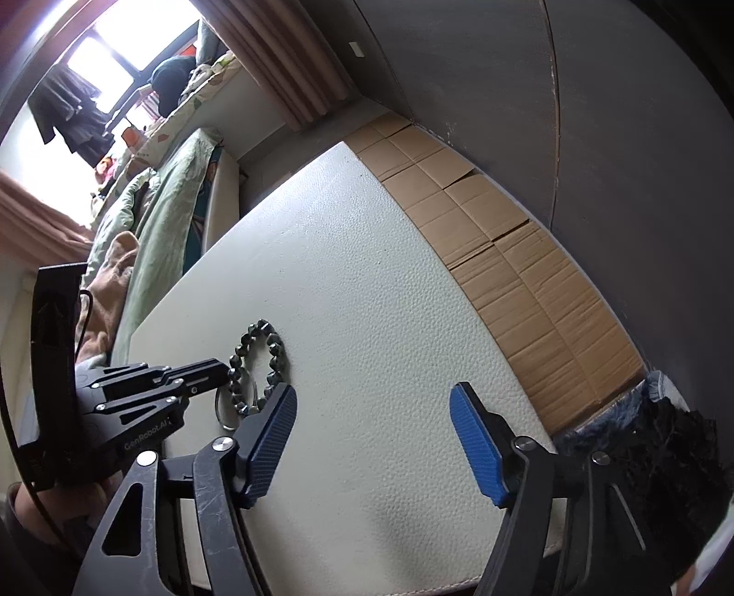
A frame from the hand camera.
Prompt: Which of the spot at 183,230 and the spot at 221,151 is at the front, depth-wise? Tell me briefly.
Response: It's the spot at 183,230.

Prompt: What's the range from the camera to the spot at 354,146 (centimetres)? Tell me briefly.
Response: Roughly 106.7 cm from the viewpoint.

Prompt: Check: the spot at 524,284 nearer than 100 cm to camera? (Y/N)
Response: Y

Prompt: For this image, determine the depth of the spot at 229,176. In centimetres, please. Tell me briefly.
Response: 112.2 cm or so.

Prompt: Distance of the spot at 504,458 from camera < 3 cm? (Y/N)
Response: N

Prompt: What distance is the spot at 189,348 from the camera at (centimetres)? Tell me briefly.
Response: It's 24.1 cm away.

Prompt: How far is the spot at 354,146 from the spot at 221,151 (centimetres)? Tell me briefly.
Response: The distance is about 74.7 cm.

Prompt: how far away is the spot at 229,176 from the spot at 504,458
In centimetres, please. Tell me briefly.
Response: Somewhere around 146.4 cm.

